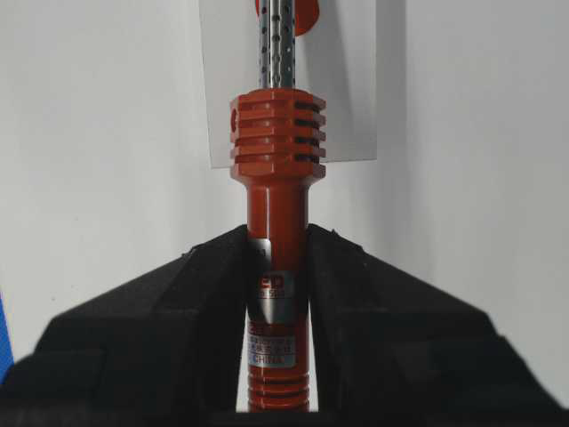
<question>what is distance of the surface at (200, 196) to the camera
a: 21.1 centimetres b: 10.8 centimetres</question>
<answer>a</answer>
<question>Could you estimate how far the surface at (358, 97) is from the camera?
a: 41.0 centimetres b: 60.1 centimetres c: 19.1 centimetres d: 28.0 centimetres</question>
<answer>c</answer>
<question>The surface at (288, 27) closer than 37 centimetres to the lens?
a: No b: Yes</question>
<answer>b</answer>
<question>Which is nearer to us in this shot, the surface at (381, 179) or the surface at (258, 331)?
a: the surface at (381, 179) b: the surface at (258, 331)</question>
<answer>b</answer>
<question>Checking: how far is the surface at (460, 229) from my camera right now?
a: 43.9 centimetres b: 21.6 centimetres c: 10.7 centimetres</question>
<answer>b</answer>
<question>what depth is the surface at (251, 234) at
a: 8.4 centimetres b: 15.0 centimetres</question>
<answer>b</answer>
<question>Distance of the surface at (200, 196) relative to the surface at (358, 97)?
a: 14.6 centimetres b: 6.7 centimetres</question>
<answer>b</answer>
